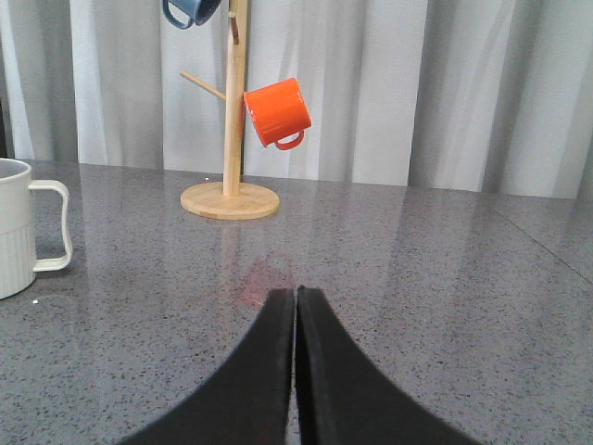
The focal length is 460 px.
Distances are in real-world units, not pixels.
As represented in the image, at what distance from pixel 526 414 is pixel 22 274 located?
1.242 ft

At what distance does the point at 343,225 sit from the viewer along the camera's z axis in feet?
1.877

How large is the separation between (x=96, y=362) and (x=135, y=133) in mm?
522

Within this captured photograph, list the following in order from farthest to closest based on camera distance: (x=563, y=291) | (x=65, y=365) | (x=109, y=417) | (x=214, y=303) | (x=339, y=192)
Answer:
(x=339, y=192)
(x=563, y=291)
(x=214, y=303)
(x=65, y=365)
(x=109, y=417)

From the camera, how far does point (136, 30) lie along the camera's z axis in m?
0.699

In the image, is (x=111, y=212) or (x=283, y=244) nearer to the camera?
(x=283, y=244)

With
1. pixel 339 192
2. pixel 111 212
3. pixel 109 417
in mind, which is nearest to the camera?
pixel 109 417

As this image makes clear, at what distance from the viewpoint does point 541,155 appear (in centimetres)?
75.9

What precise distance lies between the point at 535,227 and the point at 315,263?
13.79 inches

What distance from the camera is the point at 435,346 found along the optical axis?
344 mm

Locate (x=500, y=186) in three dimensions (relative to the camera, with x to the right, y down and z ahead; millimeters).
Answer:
(358, -43, 794)

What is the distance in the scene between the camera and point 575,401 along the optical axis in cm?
29.6

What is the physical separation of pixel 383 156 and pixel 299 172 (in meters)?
0.140

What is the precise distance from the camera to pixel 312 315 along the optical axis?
9.6cm

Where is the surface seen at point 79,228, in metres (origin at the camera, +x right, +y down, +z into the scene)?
(-0.234, 0.018, 0.502)

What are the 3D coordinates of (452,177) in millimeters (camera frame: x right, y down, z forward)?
(268, -58, 772)

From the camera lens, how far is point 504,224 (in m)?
0.625

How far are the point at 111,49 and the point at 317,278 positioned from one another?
51.6cm

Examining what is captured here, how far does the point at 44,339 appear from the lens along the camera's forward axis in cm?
31.8

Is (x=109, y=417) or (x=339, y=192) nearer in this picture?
(x=109, y=417)

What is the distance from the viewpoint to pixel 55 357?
301 millimetres

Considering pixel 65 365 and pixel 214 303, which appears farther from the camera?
pixel 214 303

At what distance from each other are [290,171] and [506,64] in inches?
14.70
